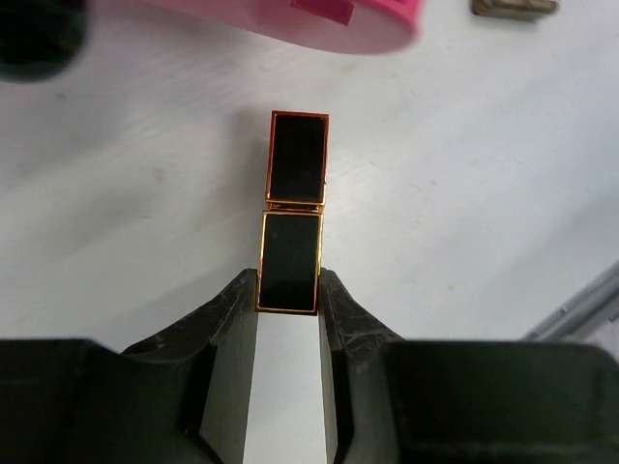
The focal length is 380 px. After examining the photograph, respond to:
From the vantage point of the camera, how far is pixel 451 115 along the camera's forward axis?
0.211 m

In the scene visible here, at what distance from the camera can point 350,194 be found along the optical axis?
0.196m

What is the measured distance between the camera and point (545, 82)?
23.2 centimetres

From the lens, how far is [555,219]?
25.6cm

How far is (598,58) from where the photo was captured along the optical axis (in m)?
0.245

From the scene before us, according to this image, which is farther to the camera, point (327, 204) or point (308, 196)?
point (327, 204)

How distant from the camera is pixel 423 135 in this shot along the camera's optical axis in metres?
0.206

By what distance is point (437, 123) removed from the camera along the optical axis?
0.208 metres

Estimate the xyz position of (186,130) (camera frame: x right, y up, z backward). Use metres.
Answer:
(-0.050, 0.045, -0.162)

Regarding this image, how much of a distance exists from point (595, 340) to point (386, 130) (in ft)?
0.805

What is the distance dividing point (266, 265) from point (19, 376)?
0.344 feet

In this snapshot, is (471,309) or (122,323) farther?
(471,309)

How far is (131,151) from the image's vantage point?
0.156 meters

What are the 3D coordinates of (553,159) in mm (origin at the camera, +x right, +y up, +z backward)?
(165, 50, -246)

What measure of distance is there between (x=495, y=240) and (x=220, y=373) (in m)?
0.215

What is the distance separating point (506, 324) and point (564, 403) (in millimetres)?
259

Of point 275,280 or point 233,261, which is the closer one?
point 275,280

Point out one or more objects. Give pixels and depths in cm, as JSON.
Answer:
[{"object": "black-and-gold lipstick tube", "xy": [293, 213], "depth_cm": 13.9}]
